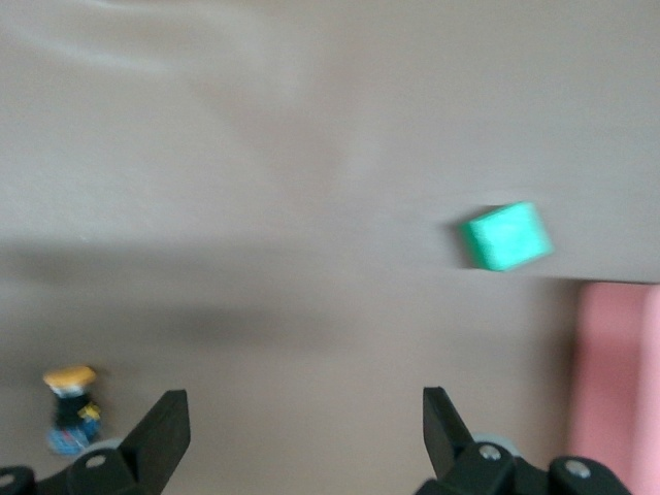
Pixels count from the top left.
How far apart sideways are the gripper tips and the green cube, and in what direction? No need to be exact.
Right 0.16 m.
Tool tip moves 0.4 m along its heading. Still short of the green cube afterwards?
No.
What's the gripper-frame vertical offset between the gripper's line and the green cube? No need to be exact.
Up 0.05 m.
